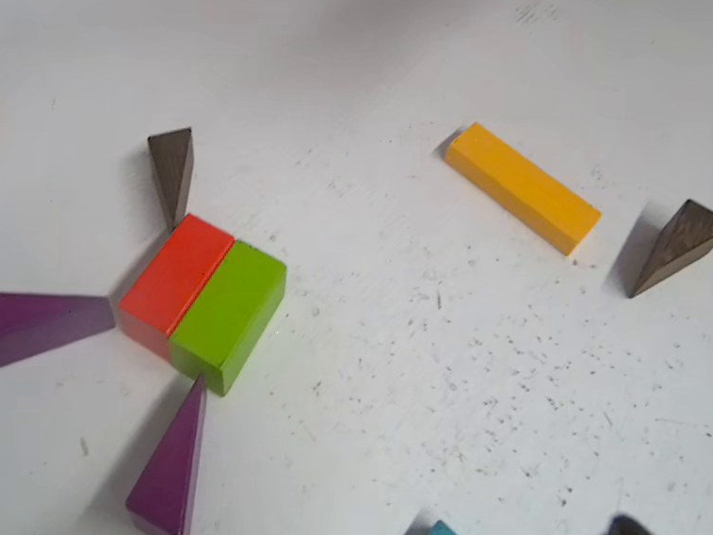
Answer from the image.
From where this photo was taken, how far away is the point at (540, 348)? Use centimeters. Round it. 35 centimeters
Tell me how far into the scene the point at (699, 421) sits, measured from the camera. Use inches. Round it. 13 inches
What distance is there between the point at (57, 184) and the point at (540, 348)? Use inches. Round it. 11 inches
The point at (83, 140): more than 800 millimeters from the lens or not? no
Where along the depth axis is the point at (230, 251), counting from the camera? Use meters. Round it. 0.31 meters
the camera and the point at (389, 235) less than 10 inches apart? no
